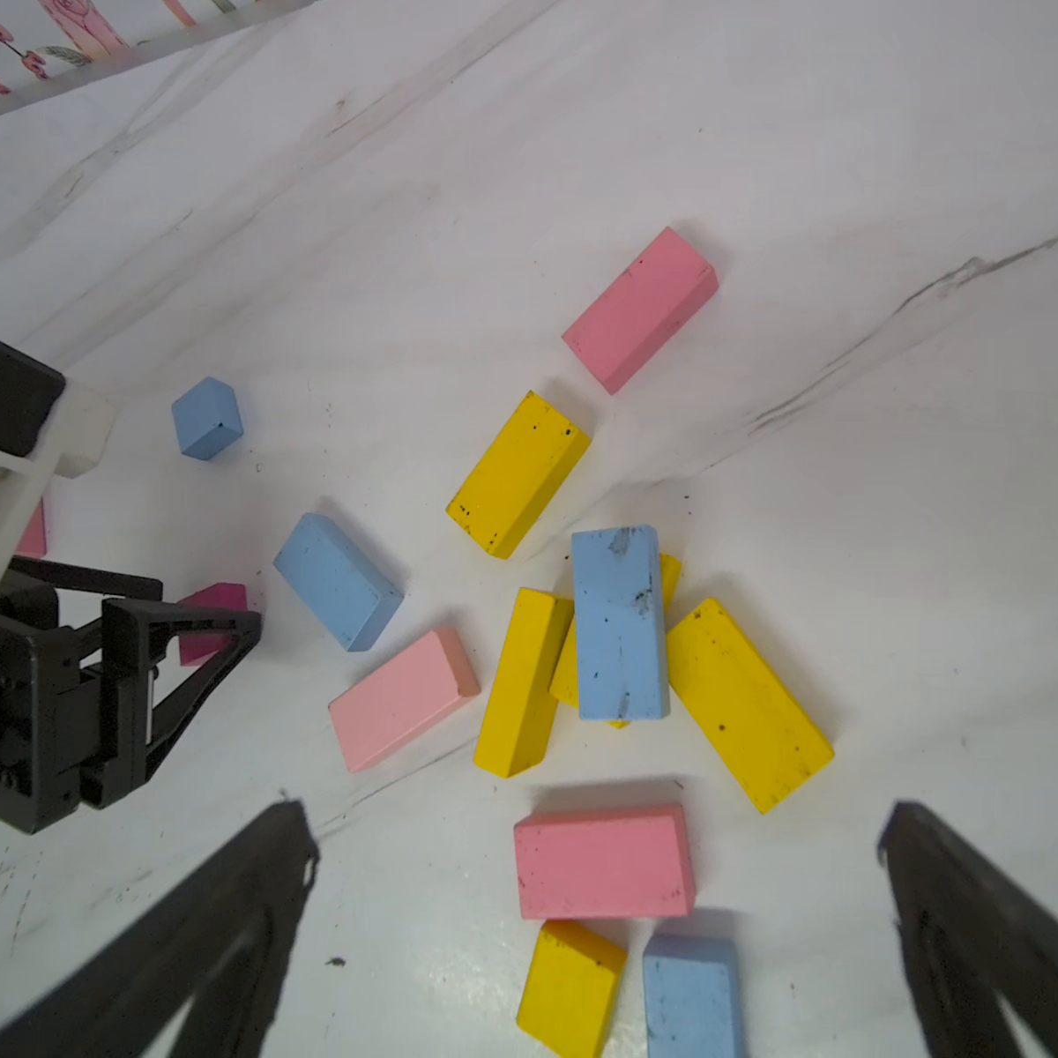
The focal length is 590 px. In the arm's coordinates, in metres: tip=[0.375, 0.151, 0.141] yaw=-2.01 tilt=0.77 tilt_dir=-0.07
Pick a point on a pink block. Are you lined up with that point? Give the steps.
Pink block: at (602, 866)
Going straight down, the gripper lands at: (710, 749)
Error right in the image: about -0.036 m
Error up in the image: about -0.036 m
Image right, in the arm's axes = (cos(yaw), sin(yaw)) = (cos(-2.01), sin(-2.01)) = (-0.425, -0.905)
Image up, in the arm's axes = (-sin(yaw), cos(yaw)) = (0.905, -0.425)
Move = error right * image right + error up * image up = -0.036 * (-0.425, -0.905) + (-0.036) * (0.905, -0.425) = (-0.017, 0.048) m
Goal = tip + move = (0.375, 0.151) + (-0.017, 0.048) = (0.358, 0.199) m
Distance to move = sqrt((-0.017)^2 + 0.048^2) = 0.051 m
Lined up (within 0.02 m)? 0.051 >= 0.02, so no
